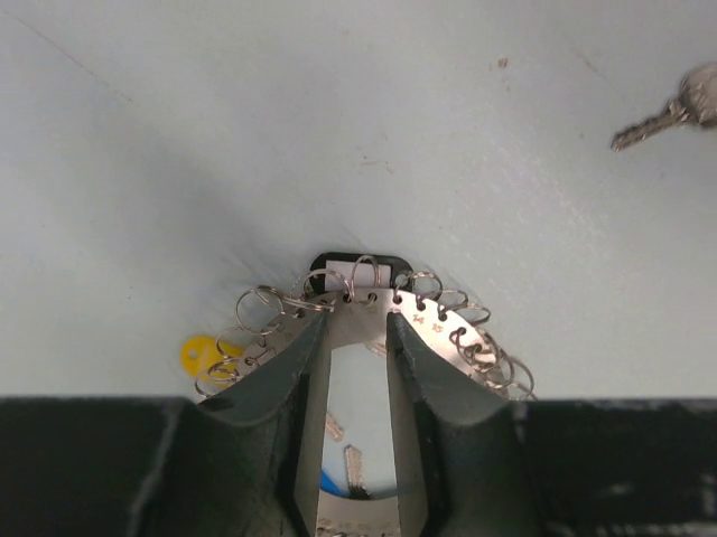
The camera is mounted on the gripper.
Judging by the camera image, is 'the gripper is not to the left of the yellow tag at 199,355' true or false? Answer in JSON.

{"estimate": "true"}

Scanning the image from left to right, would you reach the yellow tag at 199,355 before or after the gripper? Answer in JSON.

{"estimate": "before"}

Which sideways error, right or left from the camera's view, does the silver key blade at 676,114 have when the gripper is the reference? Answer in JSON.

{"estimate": "right"}

